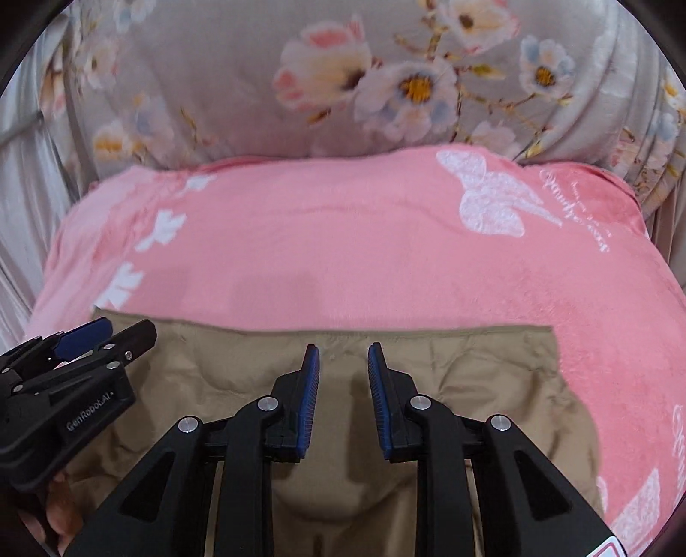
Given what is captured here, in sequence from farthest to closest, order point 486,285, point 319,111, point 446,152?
1. point 446,152
2. point 319,111
3. point 486,285

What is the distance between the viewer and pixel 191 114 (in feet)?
1.350

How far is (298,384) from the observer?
0.297 ft

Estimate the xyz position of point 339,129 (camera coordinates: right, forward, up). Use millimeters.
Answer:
(-9, 467, 317)

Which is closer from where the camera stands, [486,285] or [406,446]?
[406,446]

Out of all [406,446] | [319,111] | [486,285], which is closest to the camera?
[406,446]

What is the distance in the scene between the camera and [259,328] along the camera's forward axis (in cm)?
26.1

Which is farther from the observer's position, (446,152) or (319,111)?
(446,152)

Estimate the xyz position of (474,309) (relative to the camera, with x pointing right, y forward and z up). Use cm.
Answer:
(13.5, 25.2, -2.3)

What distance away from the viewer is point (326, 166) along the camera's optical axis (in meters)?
0.492

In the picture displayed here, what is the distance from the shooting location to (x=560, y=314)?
0.229m

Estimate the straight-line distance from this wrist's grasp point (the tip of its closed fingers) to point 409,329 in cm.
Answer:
13.0

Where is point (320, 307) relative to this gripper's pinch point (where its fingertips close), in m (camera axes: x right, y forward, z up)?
(-0.026, 0.144, 0.016)

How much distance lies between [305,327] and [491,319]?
190 millimetres

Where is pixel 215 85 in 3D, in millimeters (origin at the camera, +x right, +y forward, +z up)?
(-251, 357, 390)

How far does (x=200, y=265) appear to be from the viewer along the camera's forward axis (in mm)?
339

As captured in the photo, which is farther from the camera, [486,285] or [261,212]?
[261,212]

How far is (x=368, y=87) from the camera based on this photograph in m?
0.382

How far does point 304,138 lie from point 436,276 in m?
0.403

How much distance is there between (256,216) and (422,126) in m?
0.389

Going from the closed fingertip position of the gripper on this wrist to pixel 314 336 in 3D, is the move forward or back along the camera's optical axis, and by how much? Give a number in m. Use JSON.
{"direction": "forward", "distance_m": 0.090}

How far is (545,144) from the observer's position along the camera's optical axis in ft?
1.381

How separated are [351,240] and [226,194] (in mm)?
288

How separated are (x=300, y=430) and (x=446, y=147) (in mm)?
601

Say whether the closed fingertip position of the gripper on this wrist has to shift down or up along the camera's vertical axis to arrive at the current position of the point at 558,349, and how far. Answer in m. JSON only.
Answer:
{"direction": "down", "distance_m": 0.028}

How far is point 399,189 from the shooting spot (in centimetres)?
39.2

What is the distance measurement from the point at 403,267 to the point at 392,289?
3.6cm
